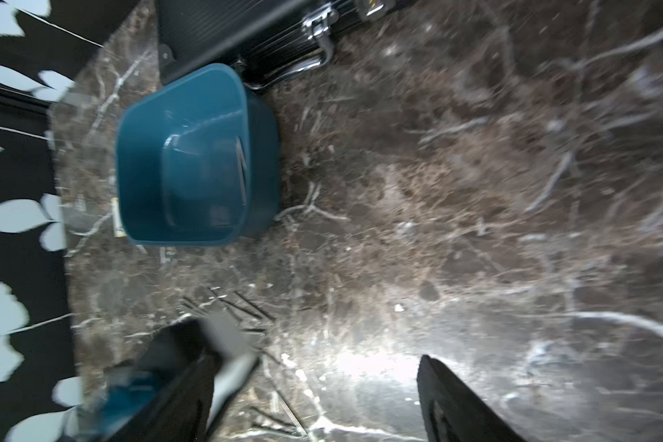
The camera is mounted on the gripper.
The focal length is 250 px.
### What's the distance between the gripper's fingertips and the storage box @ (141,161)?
Approximately 38.6 cm

